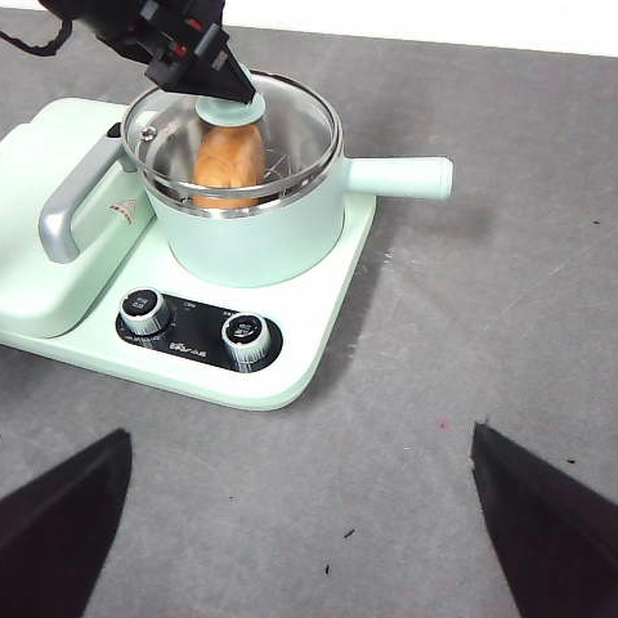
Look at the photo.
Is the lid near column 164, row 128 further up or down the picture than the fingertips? Up.
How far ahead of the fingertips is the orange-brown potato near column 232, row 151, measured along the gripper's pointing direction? 33.5 centimetres.
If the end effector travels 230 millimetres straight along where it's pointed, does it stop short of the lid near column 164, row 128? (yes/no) Yes.
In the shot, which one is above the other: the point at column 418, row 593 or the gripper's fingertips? The gripper's fingertips.
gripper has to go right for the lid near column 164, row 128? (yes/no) No.
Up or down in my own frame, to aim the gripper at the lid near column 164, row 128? Up.
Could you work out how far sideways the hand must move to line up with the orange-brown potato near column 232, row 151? Left by 5.1 centimetres.
